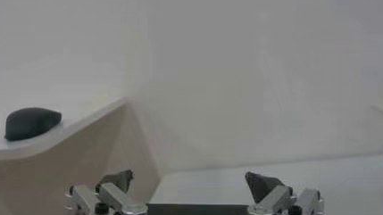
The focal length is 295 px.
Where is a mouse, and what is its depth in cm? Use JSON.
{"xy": [31, 121], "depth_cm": 44.3}
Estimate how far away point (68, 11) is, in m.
0.68
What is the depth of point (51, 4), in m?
0.69
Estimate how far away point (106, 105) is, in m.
0.62
